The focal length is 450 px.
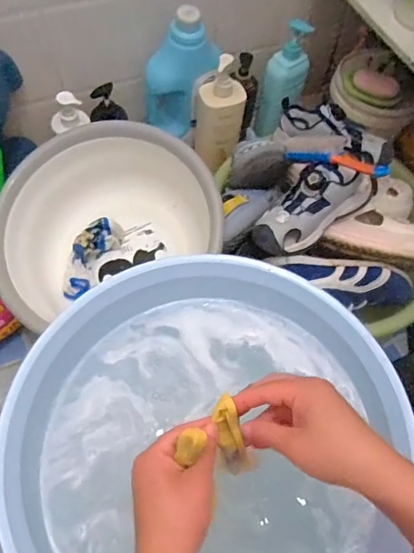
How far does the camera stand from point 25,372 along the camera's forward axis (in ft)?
1.409

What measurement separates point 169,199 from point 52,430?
445 mm

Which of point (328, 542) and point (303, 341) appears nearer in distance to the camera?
point (328, 542)

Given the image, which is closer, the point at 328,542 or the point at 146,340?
the point at 328,542

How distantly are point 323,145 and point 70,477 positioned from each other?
521 millimetres

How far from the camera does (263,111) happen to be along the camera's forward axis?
3.031 ft

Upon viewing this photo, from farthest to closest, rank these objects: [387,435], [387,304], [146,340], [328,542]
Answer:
[387,304] > [146,340] > [387,435] > [328,542]

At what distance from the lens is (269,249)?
636mm

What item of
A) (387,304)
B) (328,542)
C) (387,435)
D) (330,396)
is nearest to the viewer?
(330,396)

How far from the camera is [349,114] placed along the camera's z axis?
905 mm

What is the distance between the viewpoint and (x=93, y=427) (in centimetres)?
45.6

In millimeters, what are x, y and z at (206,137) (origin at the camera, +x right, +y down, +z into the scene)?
(-1, -256, 859)

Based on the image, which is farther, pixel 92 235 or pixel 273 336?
pixel 92 235

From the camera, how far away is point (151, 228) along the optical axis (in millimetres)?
791

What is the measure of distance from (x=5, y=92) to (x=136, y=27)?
0.881 ft

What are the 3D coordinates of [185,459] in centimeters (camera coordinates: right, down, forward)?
(-1.6, 13.5, 32.4)

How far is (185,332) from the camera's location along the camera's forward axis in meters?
0.519

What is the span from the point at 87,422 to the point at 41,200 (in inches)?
16.30

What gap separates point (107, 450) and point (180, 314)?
17.3 centimetres

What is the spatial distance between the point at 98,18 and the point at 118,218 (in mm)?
351

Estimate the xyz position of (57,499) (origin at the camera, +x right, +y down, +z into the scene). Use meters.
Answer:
(-0.144, 0.214, 0.420)

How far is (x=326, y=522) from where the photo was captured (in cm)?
42.1

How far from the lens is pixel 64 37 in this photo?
80.3cm
